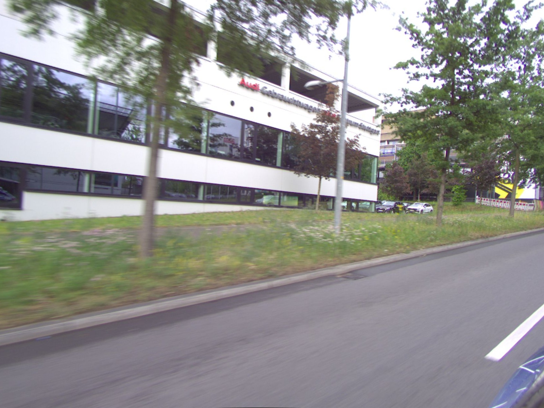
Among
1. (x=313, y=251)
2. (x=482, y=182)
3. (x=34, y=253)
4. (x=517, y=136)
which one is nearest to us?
(x=34, y=253)

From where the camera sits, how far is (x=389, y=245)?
974cm

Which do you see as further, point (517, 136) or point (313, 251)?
point (517, 136)

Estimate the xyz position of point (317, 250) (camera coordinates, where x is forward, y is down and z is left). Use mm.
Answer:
(8257, 1080, -1106)

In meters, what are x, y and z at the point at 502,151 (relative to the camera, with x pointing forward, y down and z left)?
(24.80, -3.60, -16.50)

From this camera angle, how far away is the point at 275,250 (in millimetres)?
7860

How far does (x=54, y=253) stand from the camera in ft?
16.6

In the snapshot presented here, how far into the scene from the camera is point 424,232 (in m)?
12.2

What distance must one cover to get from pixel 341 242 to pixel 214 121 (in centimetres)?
431

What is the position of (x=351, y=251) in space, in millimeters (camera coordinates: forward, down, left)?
(8615, 1152, -1997)

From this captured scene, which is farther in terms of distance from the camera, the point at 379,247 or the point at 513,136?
the point at 513,136

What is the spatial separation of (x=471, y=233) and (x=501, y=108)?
461cm

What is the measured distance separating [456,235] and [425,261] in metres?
4.88

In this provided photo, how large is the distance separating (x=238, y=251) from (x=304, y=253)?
1695 mm

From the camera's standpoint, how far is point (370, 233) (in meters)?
9.91

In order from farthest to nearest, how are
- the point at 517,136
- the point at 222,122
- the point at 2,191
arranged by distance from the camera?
the point at 517,136
the point at 2,191
the point at 222,122

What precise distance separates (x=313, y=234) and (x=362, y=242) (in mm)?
1378

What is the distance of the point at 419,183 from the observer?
49141mm

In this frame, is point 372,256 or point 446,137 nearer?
point 372,256

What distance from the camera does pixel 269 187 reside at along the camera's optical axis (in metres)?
22.3

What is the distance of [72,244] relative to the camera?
17.9 feet

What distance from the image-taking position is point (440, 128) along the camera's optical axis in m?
13.9

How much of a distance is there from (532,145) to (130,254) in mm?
24142
